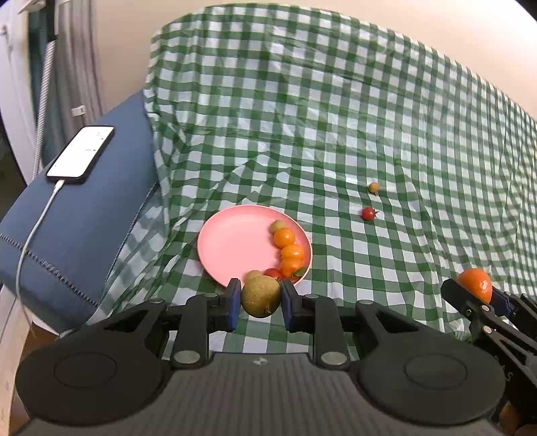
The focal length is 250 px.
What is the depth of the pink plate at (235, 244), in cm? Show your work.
Actual size ≈ 19.9 cm
Edge pixels: (197, 247), (310, 242)
Size in the image = √((310 − 197)² + (247 − 242)²) = 113 px
Distance from the camera = focal length × actual size / size in the image = 250 × 19.9 / 113 = 44.0 cm
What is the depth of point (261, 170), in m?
0.602
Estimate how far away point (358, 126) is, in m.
0.640
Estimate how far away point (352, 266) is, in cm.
44.2
